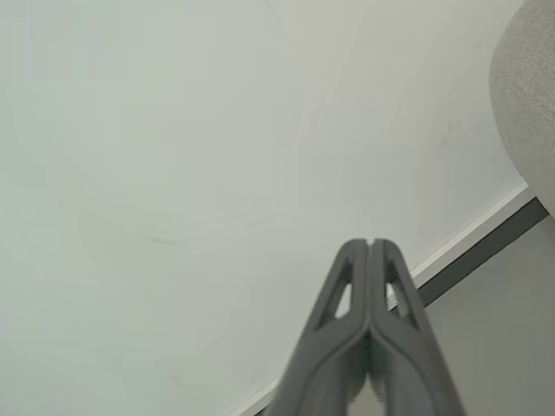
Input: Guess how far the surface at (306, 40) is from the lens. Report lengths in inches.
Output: 21.9in
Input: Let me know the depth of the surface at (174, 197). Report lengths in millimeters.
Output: 663mm
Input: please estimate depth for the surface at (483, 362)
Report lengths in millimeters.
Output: 610mm
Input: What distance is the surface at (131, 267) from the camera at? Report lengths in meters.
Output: 0.723m
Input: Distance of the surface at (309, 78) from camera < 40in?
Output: yes
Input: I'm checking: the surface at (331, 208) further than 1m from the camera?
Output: no
